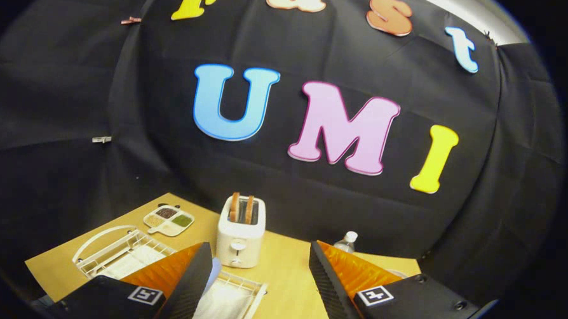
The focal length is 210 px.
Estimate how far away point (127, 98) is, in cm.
80.1
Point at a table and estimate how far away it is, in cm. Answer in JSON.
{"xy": [286, 299], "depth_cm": 41.1}
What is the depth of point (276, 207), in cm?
77.9
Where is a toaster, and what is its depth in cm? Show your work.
Position in the image: (240, 232)
Endpoints: (217, 226), (263, 236)
Apparent span = √((263 − 217)² + (236 − 226)²) = 47 px
Actual span ≈ 11.4 cm
Depth = focal length × actual span / apparent span = 210 × 11.4 / 47 = 50.9 cm
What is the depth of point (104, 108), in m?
0.747
